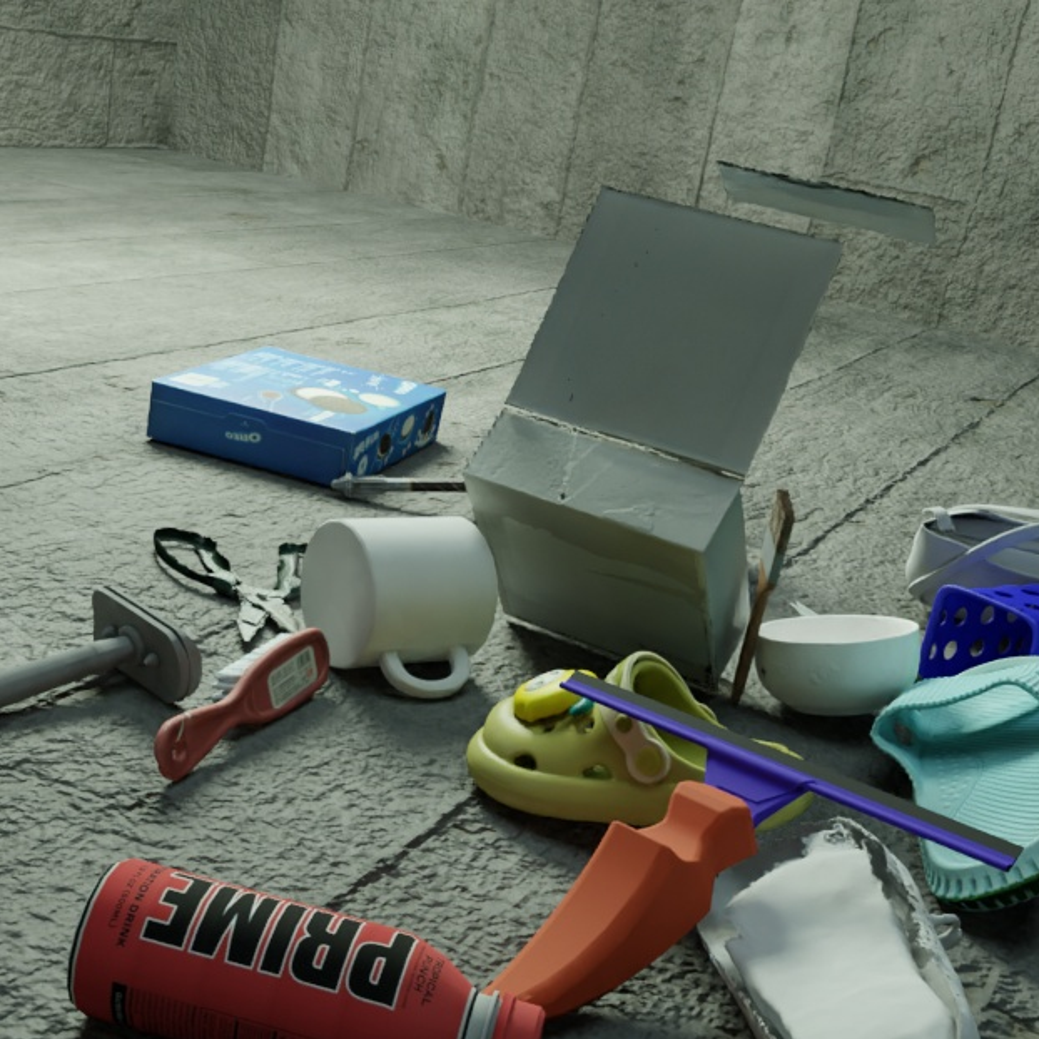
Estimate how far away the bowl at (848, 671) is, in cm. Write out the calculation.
Opposite edges: (755, 663), (919, 663)
Physical size across the line of sight ≈ 10.6 cm
Apparent size = 919 - 755 = 164 px
Focal length ≈ 1530 px
Distance = focal length * physical size / apparent size = 1530 * 10.6 / 164 = 98.9 cm
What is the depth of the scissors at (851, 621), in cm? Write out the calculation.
Opposite edges: (794, 617), (921, 636)
Physical size across the line of sight ≈ 9.2 cm
Apparent size = sqrt((921 - 794)^2 + (636 - 617)^2) = 128 px
Distance = focal length * physical size / apparent size = 1530 * 9.2 / 128 = 110.0 cm
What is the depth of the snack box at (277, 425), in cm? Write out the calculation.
Opposite edges: (156, 380), (432, 444)
Physical size across the line of sight ≈ 25.9 cm
Apparent size = sqrt((432 - 156)^2 + (444 - 380)^2) = 283 px
Distance = focal length * physical size / apparent size = 1530 * 25.9 / 283 = 140.0 cm
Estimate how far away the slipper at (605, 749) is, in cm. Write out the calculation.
Opposite edges: (465, 754), (706, 754)
Physical size across the line of sight ≈ 12.5 cm
Apparent size = 706 - 465 = 241 px
Distance = focal length * physical size / apparent size = 1530 * 12.5 / 241 = 79.4 cm
